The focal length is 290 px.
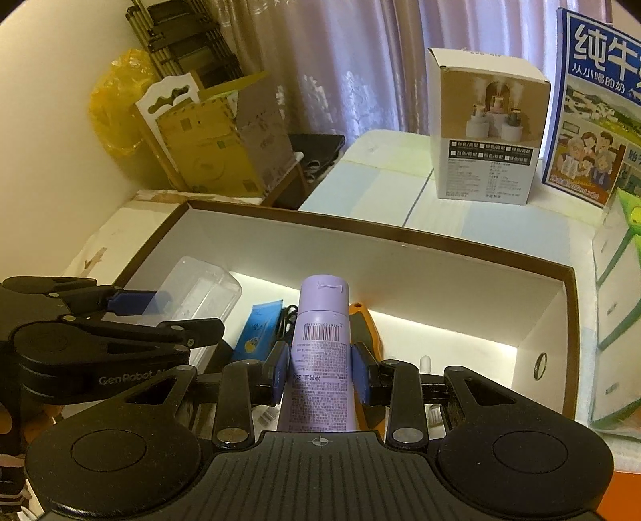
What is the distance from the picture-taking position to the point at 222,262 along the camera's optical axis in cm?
34.7

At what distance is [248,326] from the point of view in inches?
11.70

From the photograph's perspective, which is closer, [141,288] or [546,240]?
[141,288]

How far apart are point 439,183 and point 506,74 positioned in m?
0.17

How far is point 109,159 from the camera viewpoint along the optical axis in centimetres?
109.1

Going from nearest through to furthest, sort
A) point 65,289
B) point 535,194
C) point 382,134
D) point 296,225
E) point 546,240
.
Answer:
point 65,289 < point 296,225 < point 546,240 < point 535,194 < point 382,134

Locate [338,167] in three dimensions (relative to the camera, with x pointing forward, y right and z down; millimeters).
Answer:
(460, 31, -176)

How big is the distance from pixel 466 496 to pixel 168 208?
1.26 meters

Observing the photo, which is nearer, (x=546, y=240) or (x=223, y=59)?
(x=546, y=240)

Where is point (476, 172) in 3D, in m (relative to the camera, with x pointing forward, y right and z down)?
(0.320, 0.195, -0.130)

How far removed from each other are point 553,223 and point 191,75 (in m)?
1.42

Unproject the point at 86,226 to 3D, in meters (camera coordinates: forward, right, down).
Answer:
(1.105, -1.113, -0.244)

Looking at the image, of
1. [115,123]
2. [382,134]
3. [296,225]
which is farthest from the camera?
[115,123]

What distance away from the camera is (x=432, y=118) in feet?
1.14

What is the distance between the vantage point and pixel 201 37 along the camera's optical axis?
1.15 m

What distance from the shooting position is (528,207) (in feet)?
1.08

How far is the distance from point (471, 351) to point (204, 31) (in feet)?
6.07

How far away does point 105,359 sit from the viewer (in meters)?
0.09

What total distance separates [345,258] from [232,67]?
5.611 feet

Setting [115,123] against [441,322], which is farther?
[115,123]

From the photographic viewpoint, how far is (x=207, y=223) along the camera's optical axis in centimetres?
28.9

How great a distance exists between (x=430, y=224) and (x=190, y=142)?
94.3cm

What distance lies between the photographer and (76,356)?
0.285ft
